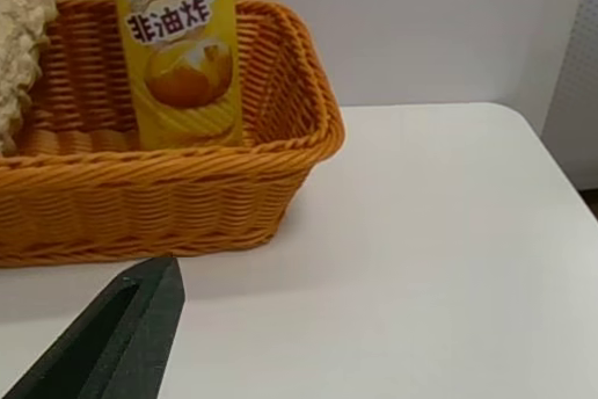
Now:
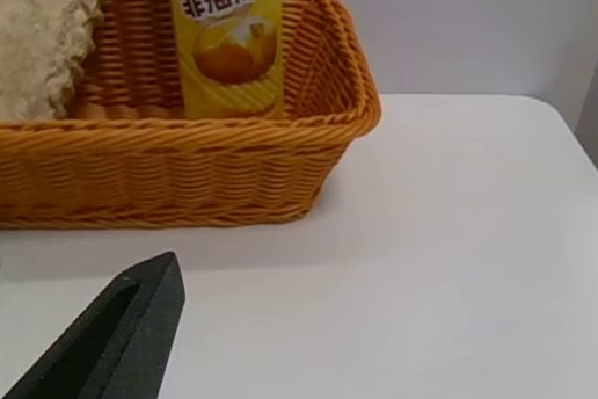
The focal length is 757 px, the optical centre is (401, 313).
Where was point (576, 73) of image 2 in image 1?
[540, 77]
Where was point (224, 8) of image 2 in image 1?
[175, 32]
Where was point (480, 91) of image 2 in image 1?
[444, 99]
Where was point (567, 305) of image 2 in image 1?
[543, 321]
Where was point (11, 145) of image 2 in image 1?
out of view
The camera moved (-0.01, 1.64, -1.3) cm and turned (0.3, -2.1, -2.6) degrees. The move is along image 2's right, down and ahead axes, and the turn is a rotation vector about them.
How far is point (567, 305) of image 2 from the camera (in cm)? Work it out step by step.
In image 1: (543, 321)
Lens distortion: small
Without the rotation = (543, 321) rotated by (-0.3, 2.1, 2.6) degrees = (571, 332)
Disparity in y = 332 - 305 = 27 px
Pixels from centre = 332 - 313 = 19 px
Depth = (focal length * move down - pixels from centre * move ahead) / disparity = (757 * 1.64 - 19 * (-1.3)) / 27 = (1241.48 - (-24.7)) / 27 = 1266.18 / 27 = 46.9 cm
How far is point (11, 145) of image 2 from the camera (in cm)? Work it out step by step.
In image 1: out of view, so can't triangulate
Depth by eye ≈ 36.5 cm
